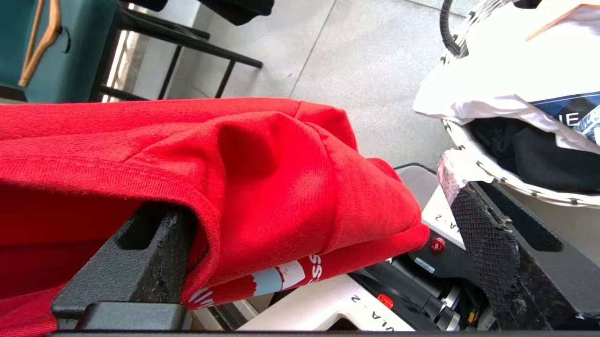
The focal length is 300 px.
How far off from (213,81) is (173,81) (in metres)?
0.24

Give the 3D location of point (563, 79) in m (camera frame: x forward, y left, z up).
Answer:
(0.414, -0.360, 0.124)

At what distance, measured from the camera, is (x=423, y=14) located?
862 mm

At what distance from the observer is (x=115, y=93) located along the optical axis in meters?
1.21

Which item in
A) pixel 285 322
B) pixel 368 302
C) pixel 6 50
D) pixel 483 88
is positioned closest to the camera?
pixel 285 322

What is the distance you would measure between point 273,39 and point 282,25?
0.207 ft

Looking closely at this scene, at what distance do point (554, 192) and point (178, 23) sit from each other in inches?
57.89

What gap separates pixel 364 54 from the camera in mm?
958

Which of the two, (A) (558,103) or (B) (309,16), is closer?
(A) (558,103)

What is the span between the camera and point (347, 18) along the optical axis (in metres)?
1.00

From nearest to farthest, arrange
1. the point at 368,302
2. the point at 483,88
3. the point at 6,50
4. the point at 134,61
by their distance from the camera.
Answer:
1. the point at 368,302
2. the point at 483,88
3. the point at 6,50
4. the point at 134,61

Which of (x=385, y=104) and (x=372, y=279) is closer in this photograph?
(x=372, y=279)

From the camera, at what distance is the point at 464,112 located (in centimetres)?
51.0

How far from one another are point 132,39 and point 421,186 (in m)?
1.23

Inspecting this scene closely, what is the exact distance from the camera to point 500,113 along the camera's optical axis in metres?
0.48

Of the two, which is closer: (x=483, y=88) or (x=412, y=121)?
(x=483, y=88)

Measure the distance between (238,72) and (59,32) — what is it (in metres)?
0.63

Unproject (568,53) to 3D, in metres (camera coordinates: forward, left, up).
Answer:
(0.425, -0.377, 0.164)

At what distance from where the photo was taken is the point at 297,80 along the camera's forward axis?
1105 mm

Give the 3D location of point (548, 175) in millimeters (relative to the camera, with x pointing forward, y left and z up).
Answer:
(447, -366, -11)

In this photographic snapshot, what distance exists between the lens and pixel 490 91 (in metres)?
0.47

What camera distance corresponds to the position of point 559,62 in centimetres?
42.5

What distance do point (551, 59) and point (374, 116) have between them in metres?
0.52
